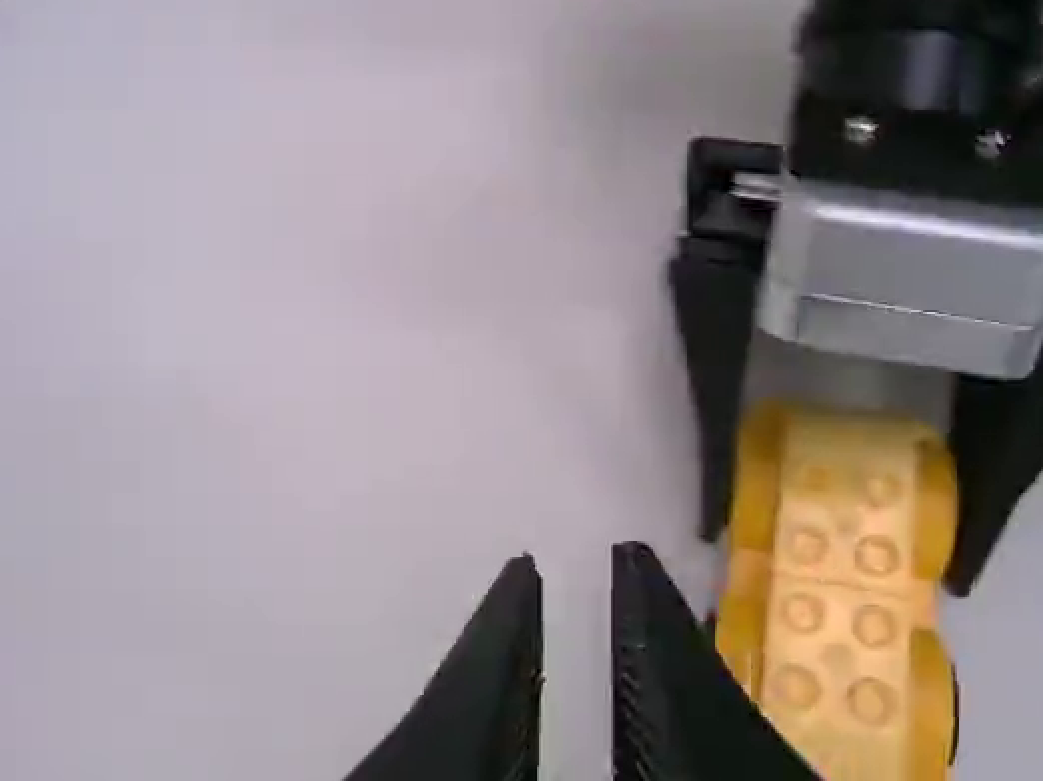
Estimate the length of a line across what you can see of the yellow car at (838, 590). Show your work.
Real size ≈ 5.1 cm
Edges: (724, 590), (940, 590)
Size in the image = 940 - 724 = 216 px
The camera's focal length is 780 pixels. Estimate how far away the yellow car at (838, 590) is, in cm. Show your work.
Depth = focal length · real size / size in the image = 780 · 5.1 / 216 = 18.4 cm
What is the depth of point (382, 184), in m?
0.286
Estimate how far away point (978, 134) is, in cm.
11.3
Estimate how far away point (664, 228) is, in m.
0.264
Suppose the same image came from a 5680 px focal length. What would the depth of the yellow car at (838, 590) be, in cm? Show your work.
Depth = focal length · real size / size in the image = 5680 · 5.1 / 216 = 134.1 cm
